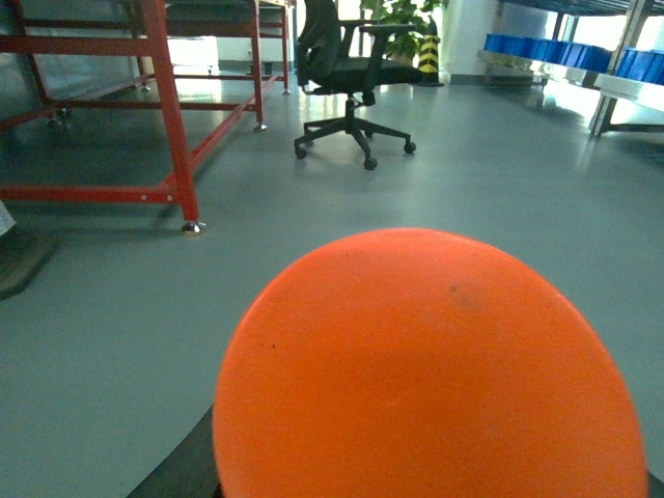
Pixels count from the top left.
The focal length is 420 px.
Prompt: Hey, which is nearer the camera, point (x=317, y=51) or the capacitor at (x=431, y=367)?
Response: The capacitor at (x=431, y=367).

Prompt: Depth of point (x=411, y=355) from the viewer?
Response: 66 millimeters.

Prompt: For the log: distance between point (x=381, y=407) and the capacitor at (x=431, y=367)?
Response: 10 millimeters.

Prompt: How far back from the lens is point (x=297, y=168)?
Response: 2007 millimeters.

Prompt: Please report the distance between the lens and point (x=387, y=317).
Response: 69 millimeters.

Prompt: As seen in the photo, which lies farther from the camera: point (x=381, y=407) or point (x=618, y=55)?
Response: Point (x=618, y=55).

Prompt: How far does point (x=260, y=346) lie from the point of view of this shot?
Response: 71 millimeters.

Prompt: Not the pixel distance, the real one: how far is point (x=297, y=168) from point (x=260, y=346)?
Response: 1995 millimeters.

